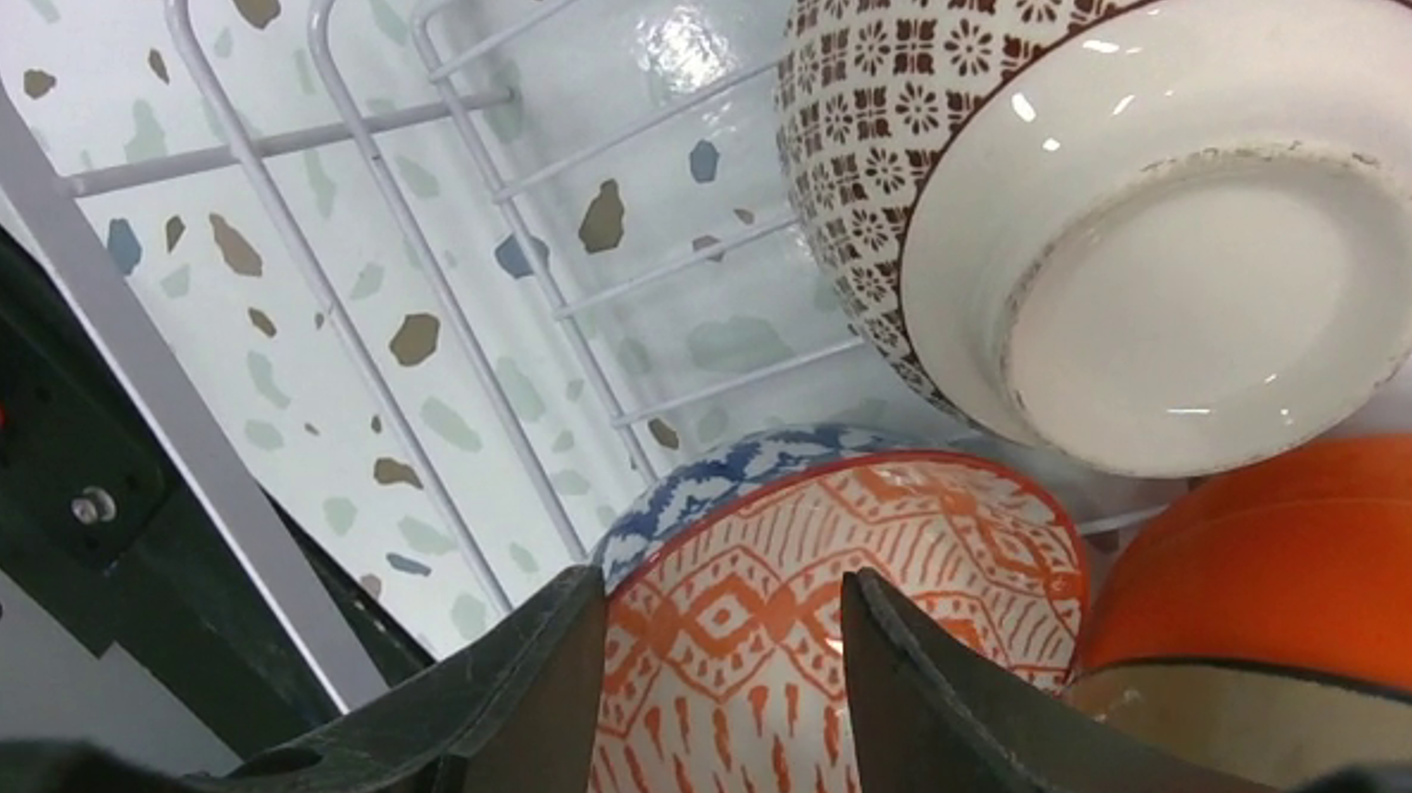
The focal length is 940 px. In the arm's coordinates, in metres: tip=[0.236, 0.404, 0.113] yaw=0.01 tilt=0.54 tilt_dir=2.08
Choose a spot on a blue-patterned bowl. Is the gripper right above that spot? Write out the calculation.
Blue-patterned bowl: pixel (734, 470)
Going straight down, the gripper lands at: (833, 388)
Gap right in the image ≈ -0.006 m
Gap up in the image ≈ 0.008 m (as if seen from straight overhead; perspective puts the point's pixel below the landing spot)
Image right, in the arm's axes = (cos(yaw), sin(yaw)) = (cos(0.01), sin(0.01)) = (1.000, 0.010)
Image up, in the arm's axes = (-sin(yaw), cos(yaw)) = (-0.010, 1.000)
Move = gap right * image right + gap up * image up = -0.006 * (1.000, 0.010) + 0.008 * (-0.010, 1.000) = (-0.006, 0.008) m
New position = tip + move = (0.236, 0.404) + (-0.006, 0.008) = (0.230, 0.412) m
Distance to move = sqrt((-0.006)^2 + 0.008^2) = 0.010 m
Lined up (within 0.02 m)? 0.010 < 0.02, so yes
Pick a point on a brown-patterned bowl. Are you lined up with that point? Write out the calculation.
Brown-patterned bowl: pixel (1125, 146)
Going straight down, the gripper lands at: (833, 388)
Gap right in the image ≈ 0.050 m
Gap up in the image ≈ 0.068 m
Image right, in the arm's axes = (cos(yaw), sin(yaw)) = (cos(0.01), sin(0.01)) = (1.000, 0.010)
Image up, in the arm's axes = (-sin(yaw), cos(yaw)) = (-0.010, 1.000)
Move = gap right * image right + gap up * image up = 0.050 * (1.000, 0.010) + 0.068 * (-0.010, 1.000) = (0.049, 0.069) m
New position = tip + move = (0.236, 0.404) + (0.049, 0.069) = (0.285, 0.473) m
Distance to move = sqrt(0.049^2 + 0.069^2) = 0.085 m
Lined up (within 0.02 m)? 0.085 >= 0.02, so no
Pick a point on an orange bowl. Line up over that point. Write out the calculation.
Orange bowl: pixel (1353, 589)
Going straight down, the gripper lands at: (833, 388)
Gap right in the image ≈ 0.101 m
Gap up in the image ≈ -0.005 m
Image right, in the arm's axes = (cos(yaw), sin(yaw)) = (cos(0.01), sin(0.01)) = (1.000, 0.010)
Image up, in the arm's axes = (-sin(yaw), cos(yaw)) = (-0.010, 1.000)
Move = gap right * image right + gap up * image up = 0.101 * (1.000, 0.010) + (-0.005) * (-0.010, 1.000) = (0.101, -0.004) m
New position = tip + move = (0.236, 0.404) + (0.101, -0.004) = (0.337, 0.400) m
Distance to move = sqrt(0.101^2 + (-0.004)^2) = 0.101 m
Lined up before moving (within 0.02 m)? 0.101 >= 0.02, so no
